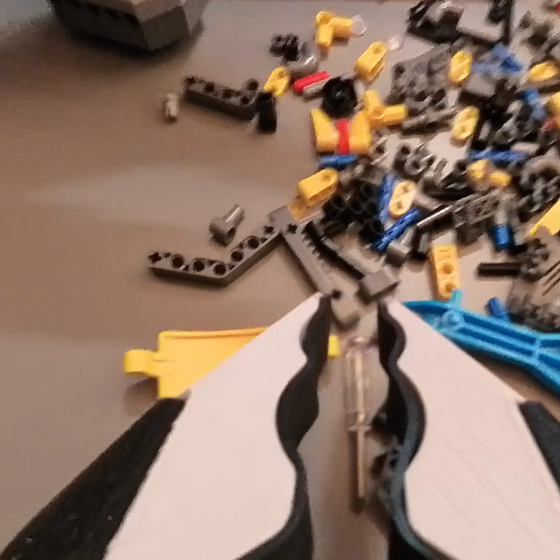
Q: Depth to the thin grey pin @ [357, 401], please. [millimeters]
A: 173 millimeters
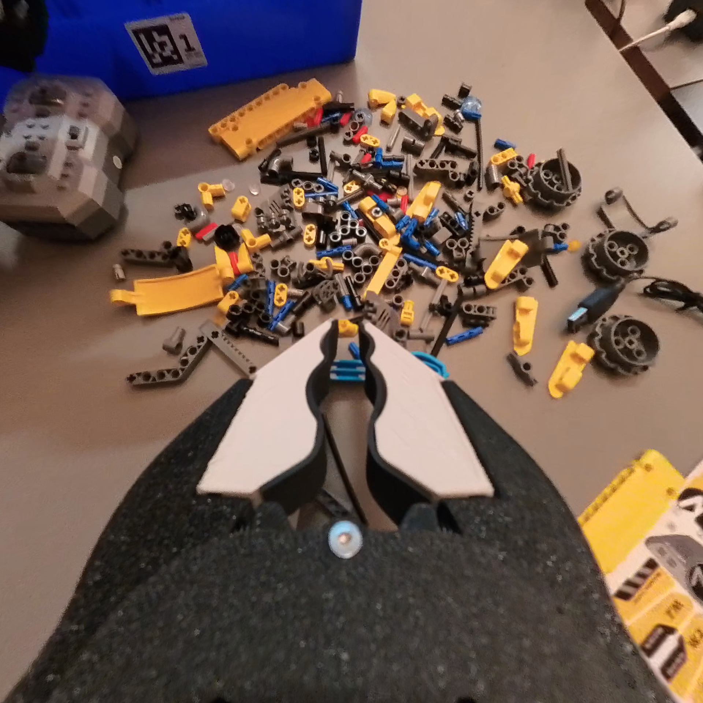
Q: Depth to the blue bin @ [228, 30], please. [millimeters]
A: 201 millimeters
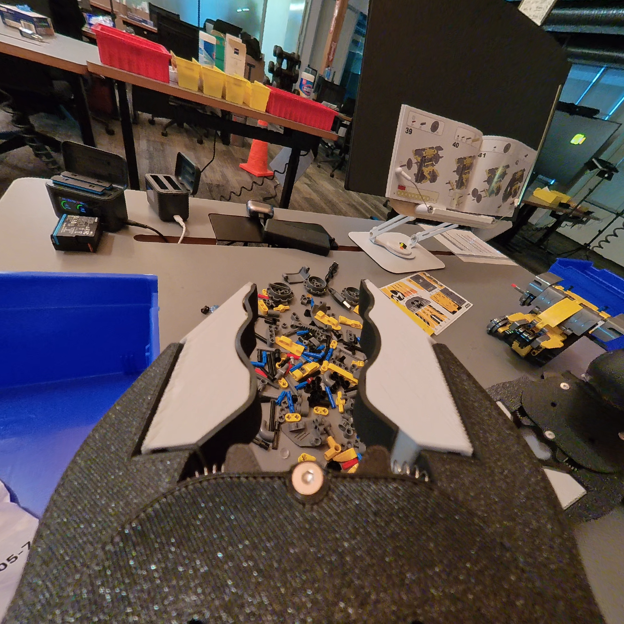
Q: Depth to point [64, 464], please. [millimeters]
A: 181 millimeters
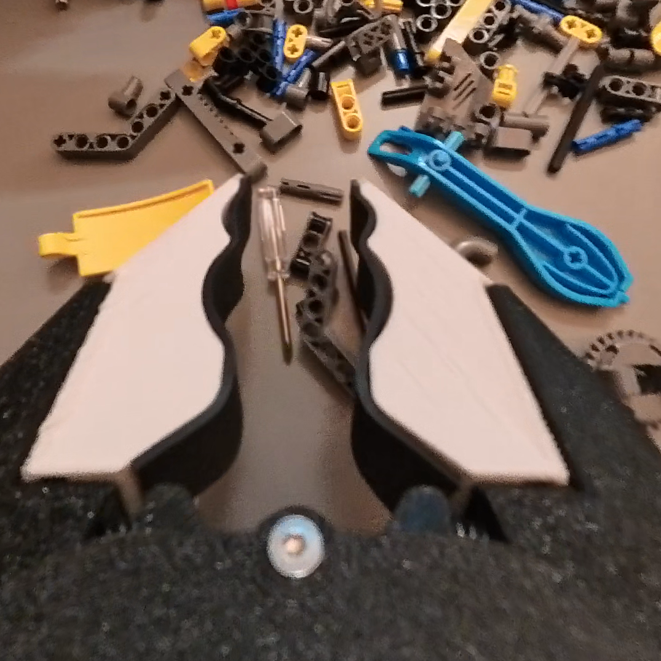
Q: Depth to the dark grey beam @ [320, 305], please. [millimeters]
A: 166 millimeters
